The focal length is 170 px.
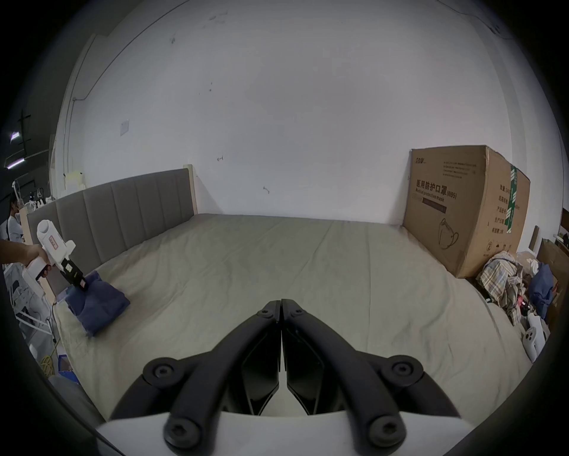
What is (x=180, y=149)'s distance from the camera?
108.4cm

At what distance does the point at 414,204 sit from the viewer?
2.663 ft

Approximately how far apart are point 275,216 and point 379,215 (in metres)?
0.68

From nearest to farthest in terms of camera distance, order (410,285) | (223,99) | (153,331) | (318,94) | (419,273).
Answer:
1. (153,331)
2. (410,285)
3. (419,273)
4. (318,94)
5. (223,99)

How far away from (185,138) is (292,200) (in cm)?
97.4

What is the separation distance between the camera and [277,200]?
3.559 ft

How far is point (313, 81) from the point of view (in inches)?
30.07

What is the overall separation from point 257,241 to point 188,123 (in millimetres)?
1100

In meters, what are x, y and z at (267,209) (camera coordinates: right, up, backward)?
(-0.117, 0.128, -1.121)

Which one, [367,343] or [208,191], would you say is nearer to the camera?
[367,343]

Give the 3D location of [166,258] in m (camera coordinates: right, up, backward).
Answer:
(-0.479, -0.120, -0.571)

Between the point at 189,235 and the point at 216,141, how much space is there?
68.0 centimetres

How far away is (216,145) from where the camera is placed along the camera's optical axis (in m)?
1.03

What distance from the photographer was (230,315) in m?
0.35

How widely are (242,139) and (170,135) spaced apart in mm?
710

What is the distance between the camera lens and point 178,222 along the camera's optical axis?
1.01 meters

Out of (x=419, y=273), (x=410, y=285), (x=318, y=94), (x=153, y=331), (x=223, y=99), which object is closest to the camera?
(x=153, y=331)

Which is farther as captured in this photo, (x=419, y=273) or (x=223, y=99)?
(x=223, y=99)

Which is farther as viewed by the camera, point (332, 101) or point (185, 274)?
point (332, 101)

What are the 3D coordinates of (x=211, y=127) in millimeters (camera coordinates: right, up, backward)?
(-515, 712, -985)

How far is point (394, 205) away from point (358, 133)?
1.678 feet

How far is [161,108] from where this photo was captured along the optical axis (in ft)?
3.20

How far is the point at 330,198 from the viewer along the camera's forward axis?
1.01 m
